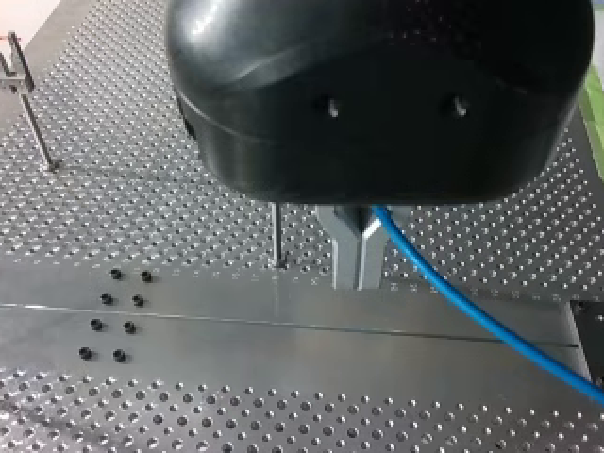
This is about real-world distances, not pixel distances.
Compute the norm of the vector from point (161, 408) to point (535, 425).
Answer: 12.3 inches
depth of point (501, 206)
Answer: 25.8 inches
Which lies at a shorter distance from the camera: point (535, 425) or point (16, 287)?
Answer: point (535, 425)
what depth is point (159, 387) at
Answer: 19.4 inches
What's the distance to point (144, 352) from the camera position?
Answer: 20.3 inches
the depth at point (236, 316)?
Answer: 21.4 inches
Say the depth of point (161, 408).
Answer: 18.9 inches
